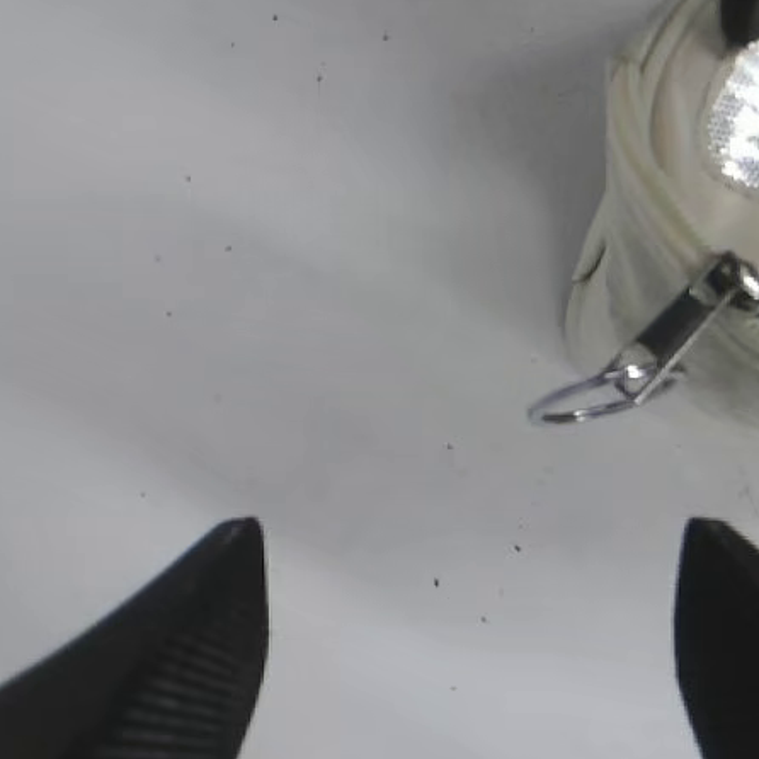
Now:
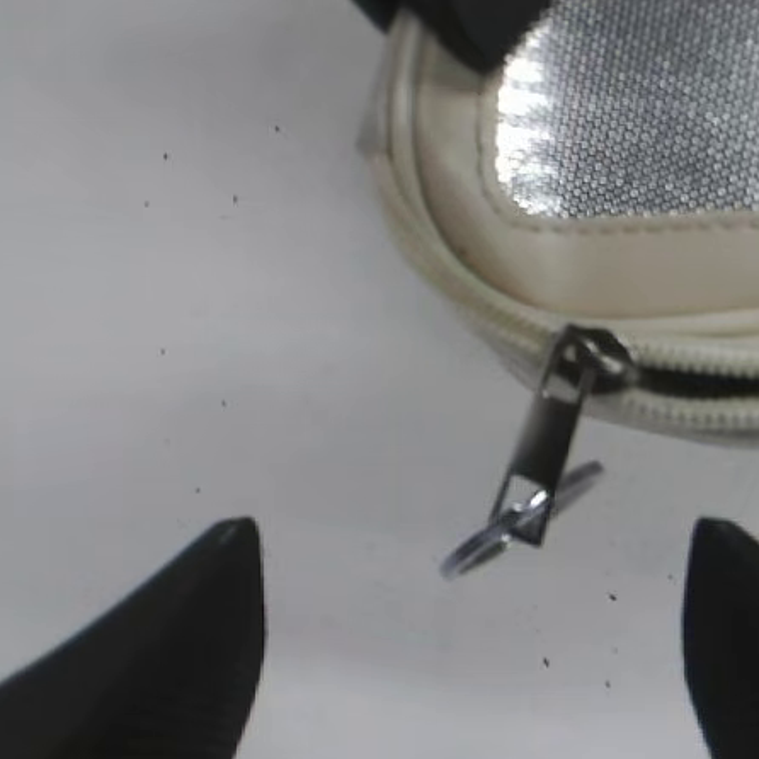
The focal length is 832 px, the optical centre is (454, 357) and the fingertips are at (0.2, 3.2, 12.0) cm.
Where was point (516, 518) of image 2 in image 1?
[627, 380]
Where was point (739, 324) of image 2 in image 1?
out of view
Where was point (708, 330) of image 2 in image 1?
out of view
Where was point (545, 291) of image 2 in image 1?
[707, 226]
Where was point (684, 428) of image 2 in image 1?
out of view
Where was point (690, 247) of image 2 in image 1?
out of view
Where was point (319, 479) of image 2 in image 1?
[299, 343]
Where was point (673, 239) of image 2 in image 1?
out of view
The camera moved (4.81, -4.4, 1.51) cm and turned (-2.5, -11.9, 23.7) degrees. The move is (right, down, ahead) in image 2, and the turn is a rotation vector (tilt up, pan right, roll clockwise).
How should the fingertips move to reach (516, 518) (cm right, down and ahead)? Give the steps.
In image 1: (627, 380)
Lens distortion: small
Corrected for the turn = (627, 380) rotated by (2.5, 11.9, -23.7) degrees = (800, 231)
Shift in y = 231 - 518 = -287 px
Pixels from centre = 231 - 357 = -126 px
Depth = (focal length * move down - pixels from centre * move ahead) / shift = (832 * (-4.4) - (-126) * 1.51) / (-287) = (-3660.8 - (-190.26)) / (-287) = -3470.54 / (-287) = 12.1 cm
Right of the camera = (x - centre x) * depth / focal length = (516 - 454) * 12.1 / 832 = 0.9 cm
Down from the camera = (y - centre y) * depth / focal length = (518 - 357) * 12.1 / 832 = 2.3 cm
Offset = (right, down, depth) - fingertips = (0.9, 2.3, 12.1) - (0.2, 3.2, 12.0) = (0.7, -0.9, 0.1) cm
Is that point where the fingertips would close? yes
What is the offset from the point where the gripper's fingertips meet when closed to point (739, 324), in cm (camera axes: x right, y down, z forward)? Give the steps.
In image 1: out of view, so can't triangulate
Estimated depth ≈ 11.8 cm
Right of the camera = (x - centre x) * depth / focal length = (739 - 454) * 11.8 / 832 = 4.0 cm
Down from the camera = (y - centre y) * depth / focal length = (324 - 357) * 11.8 / 832 = -0.5 cm
Offset = (right, down, depth) - fingertips = (4.0, -0.5, 11.8) - (0.2, 3.2, 12.0) = (3.8, -3.7, -0.2) cm
Is that point where the fingertips would close? no
